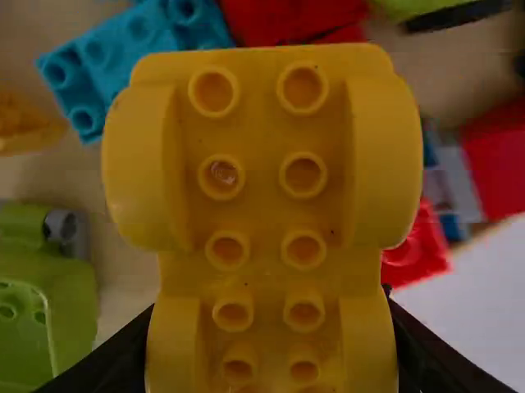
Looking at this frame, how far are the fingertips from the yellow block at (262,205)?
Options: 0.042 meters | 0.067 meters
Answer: 0.042 meters
